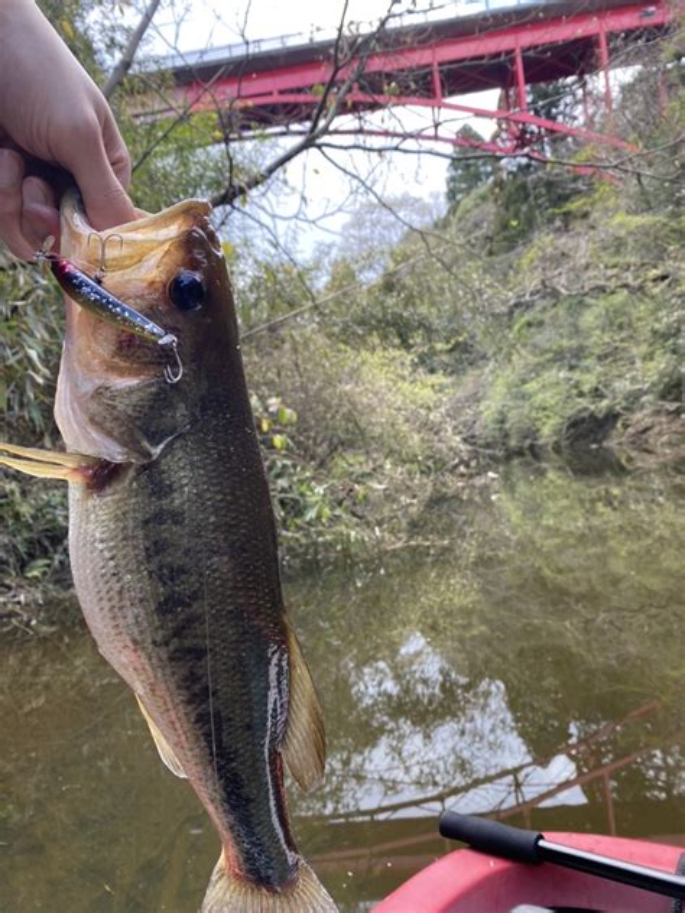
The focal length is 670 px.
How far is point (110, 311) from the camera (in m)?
0.331
